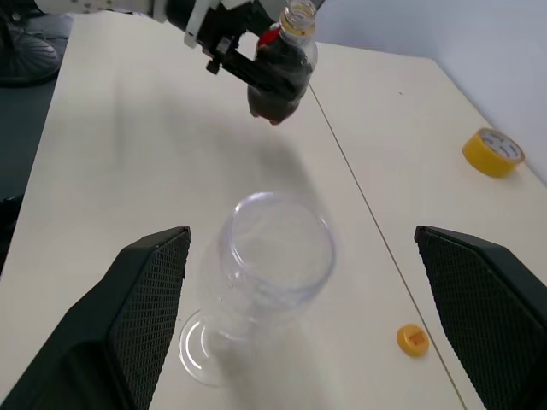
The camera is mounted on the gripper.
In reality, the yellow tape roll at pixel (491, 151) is 8 cm wide.
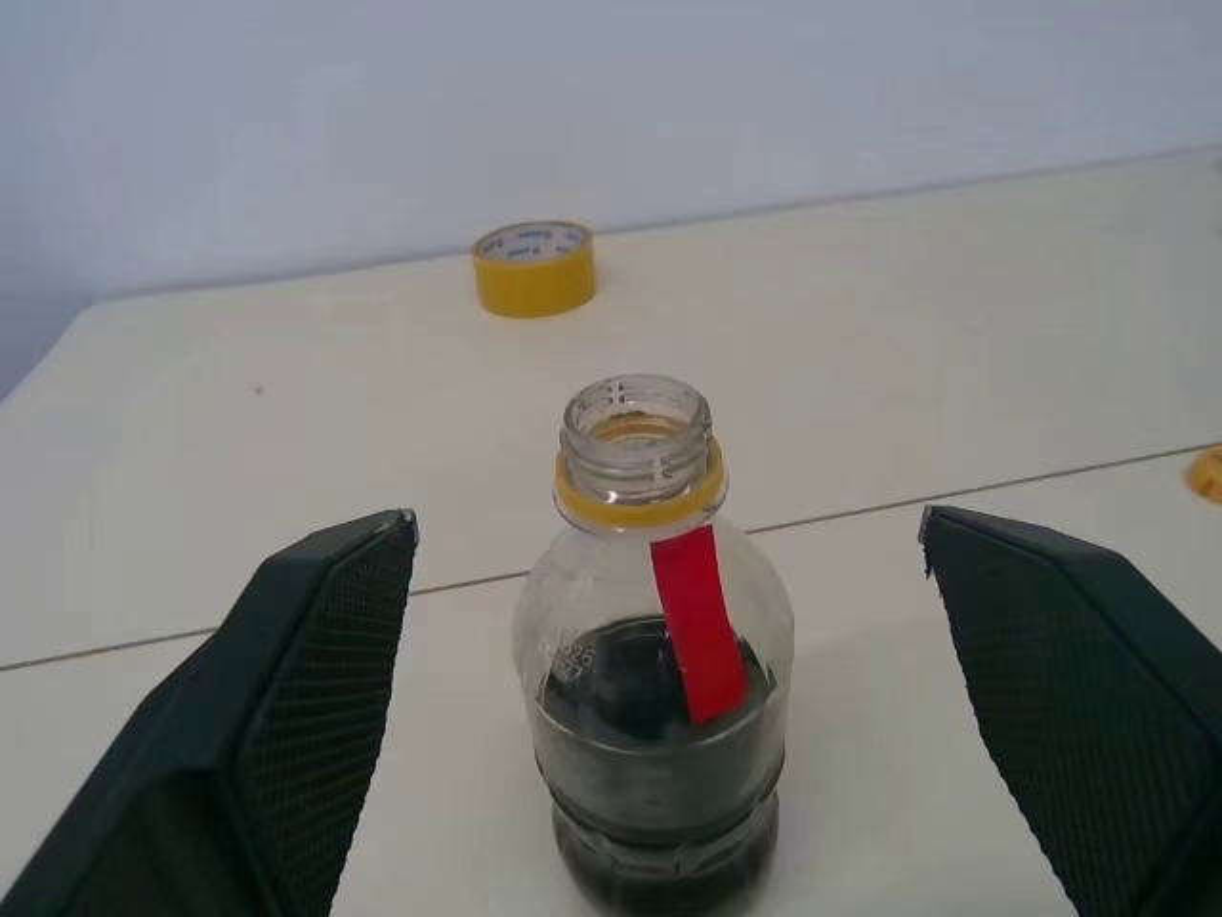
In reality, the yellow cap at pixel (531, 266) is 8 cm wide.
